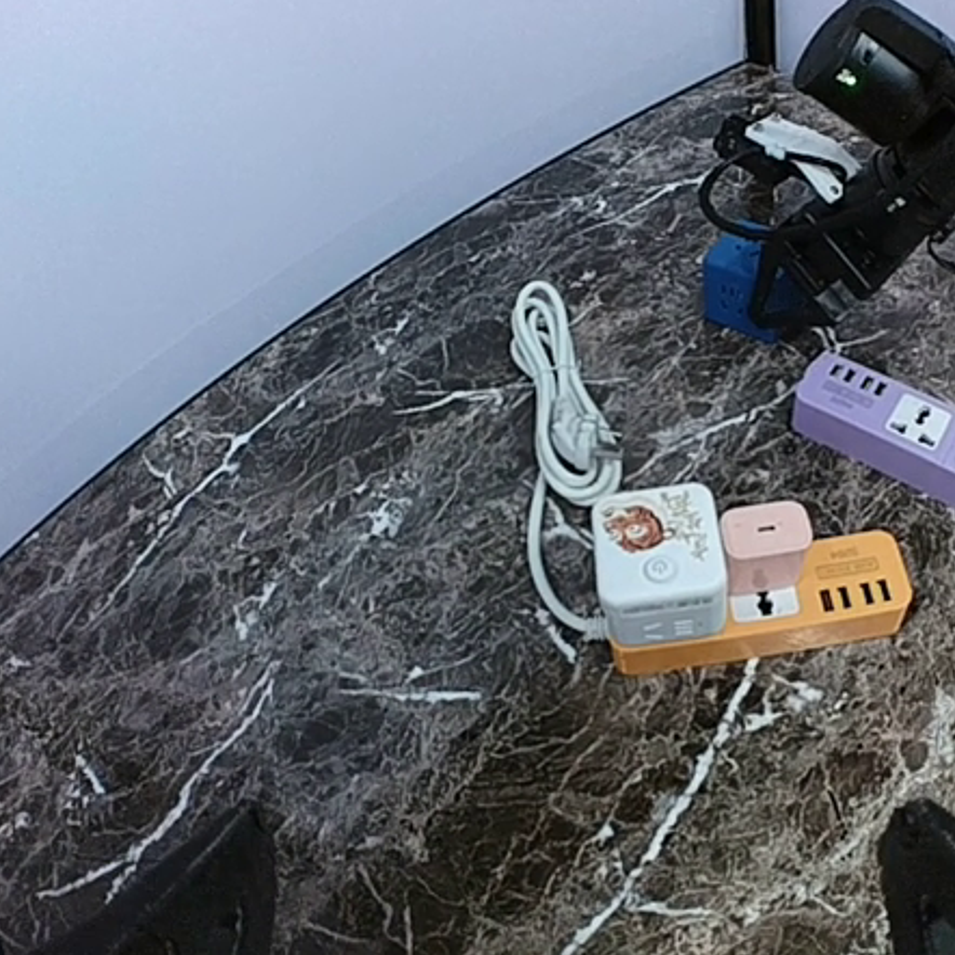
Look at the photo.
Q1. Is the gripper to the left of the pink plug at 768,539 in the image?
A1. yes

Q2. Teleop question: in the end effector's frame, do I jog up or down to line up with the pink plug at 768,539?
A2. You'd move down.

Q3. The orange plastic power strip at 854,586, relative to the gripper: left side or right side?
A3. Going by the photo, right.

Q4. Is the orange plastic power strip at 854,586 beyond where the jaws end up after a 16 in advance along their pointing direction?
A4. no

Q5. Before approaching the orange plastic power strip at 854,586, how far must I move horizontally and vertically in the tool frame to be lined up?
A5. It's 5.6 in right and 4.5 in down.

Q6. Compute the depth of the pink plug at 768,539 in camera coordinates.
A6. That's 13.2 in.

